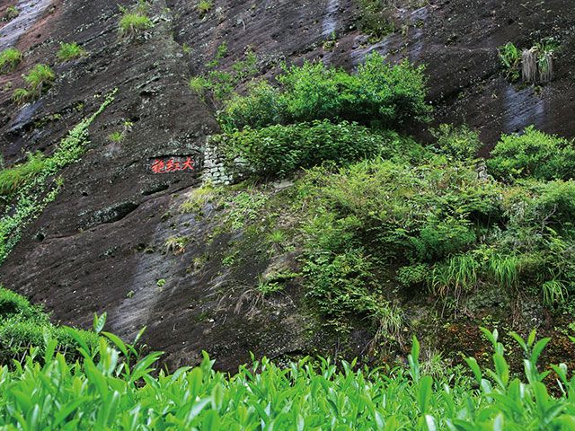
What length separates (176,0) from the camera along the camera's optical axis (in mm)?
13836

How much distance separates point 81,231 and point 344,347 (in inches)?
201

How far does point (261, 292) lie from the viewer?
5516 mm

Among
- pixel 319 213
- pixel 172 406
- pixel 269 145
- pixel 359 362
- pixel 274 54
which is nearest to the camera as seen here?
pixel 172 406

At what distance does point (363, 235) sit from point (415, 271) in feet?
2.57

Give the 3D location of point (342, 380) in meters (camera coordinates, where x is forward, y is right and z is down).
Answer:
(2.33, 0.25, 0.76)

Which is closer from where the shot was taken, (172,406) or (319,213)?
(172,406)

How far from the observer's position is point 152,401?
1465mm

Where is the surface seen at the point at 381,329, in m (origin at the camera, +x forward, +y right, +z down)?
(4.79, 0.88, 1.07)

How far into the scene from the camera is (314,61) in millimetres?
10180

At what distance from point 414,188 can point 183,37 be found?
8919 millimetres

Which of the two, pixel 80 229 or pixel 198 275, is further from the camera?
pixel 80 229

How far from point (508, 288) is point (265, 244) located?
2705 millimetres

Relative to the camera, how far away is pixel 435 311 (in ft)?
15.9

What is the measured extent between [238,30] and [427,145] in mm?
5849

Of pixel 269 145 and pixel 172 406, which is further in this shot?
pixel 269 145

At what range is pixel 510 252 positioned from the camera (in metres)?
4.94

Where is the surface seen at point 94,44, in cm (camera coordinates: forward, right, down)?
(1244, -472, -419)

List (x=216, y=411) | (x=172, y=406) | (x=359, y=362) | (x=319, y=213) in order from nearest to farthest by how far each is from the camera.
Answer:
1. (x=216, y=411)
2. (x=172, y=406)
3. (x=359, y=362)
4. (x=319, y=213)

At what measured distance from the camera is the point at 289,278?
555 cm

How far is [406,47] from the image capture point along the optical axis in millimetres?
9618

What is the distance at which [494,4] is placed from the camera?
367 inches

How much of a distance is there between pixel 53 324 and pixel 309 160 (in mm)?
4093
